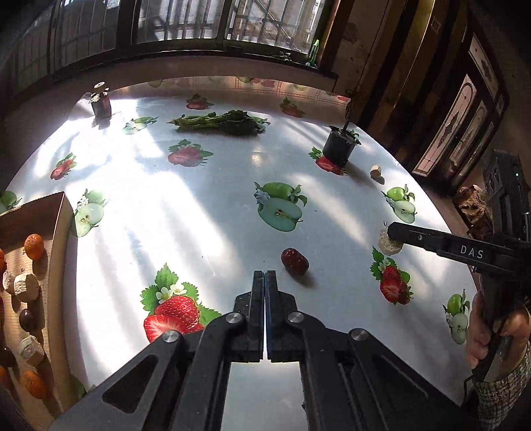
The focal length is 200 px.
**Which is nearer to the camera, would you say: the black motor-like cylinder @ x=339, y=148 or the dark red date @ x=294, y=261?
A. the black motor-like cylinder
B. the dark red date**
B. the dark red date

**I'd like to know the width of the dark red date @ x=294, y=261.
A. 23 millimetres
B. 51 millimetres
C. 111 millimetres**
A. 23 millimetres

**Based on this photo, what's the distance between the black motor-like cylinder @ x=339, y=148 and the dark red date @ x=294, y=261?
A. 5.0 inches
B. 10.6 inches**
B. 10.6 inches

